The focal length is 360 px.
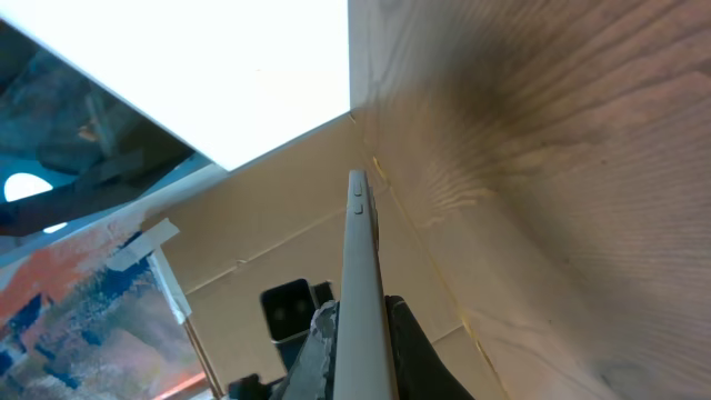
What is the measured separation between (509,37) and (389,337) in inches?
9.62

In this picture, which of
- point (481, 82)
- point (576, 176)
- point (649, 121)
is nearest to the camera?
point (649, 121)

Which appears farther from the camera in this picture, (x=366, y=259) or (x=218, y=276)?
(x=218, y=276)

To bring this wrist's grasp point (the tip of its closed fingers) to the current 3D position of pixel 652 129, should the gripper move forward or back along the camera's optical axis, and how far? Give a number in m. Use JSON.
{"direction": "forward", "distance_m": 0.089}

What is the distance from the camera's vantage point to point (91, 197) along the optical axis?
88.3 centimetres

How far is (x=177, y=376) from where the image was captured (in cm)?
83.9

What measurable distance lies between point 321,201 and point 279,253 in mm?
163

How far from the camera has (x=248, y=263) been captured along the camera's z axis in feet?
2.853

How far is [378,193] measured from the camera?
35.15 inches

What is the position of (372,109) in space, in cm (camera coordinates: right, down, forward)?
(3.9, -16.8, 68.3)

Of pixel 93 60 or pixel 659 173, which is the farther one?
pixel 93 60

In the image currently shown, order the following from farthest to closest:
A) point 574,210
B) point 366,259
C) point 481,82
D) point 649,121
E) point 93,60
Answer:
point 93,60 > point 481,82 > point 574,210 > point 649,121 > point 366,259

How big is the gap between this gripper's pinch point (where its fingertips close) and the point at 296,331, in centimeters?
20.0

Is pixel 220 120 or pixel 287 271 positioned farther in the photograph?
pixel 287 271

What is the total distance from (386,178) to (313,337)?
81.6 cm

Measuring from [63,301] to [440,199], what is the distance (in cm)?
91.5

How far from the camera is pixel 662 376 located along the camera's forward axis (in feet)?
0.910

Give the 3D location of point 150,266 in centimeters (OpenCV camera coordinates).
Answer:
(-48.8, 16.5, 86.8)

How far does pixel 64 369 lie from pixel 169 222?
16.29 inches

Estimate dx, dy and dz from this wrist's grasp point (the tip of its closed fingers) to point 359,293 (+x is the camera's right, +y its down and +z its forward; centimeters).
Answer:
(0.2, -1.2, -0.8)

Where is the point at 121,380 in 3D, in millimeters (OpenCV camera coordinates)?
(-542, 429, 839)

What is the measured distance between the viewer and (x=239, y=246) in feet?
2.870

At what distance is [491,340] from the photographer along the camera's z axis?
0.712 metres

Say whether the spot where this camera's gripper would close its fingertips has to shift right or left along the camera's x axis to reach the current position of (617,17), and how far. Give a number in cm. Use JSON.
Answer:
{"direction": "right", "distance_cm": 12.8}

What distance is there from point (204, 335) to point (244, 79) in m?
0.607

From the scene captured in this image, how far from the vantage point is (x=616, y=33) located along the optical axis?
17.7 centimetres

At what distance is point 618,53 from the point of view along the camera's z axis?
181mm
